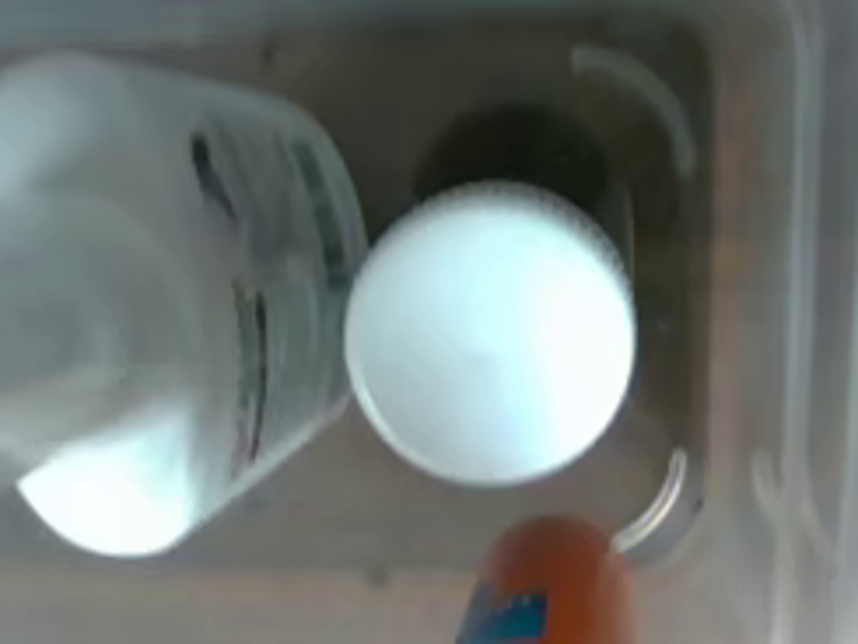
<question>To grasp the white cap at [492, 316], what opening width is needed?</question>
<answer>30 millimeters.</answer>
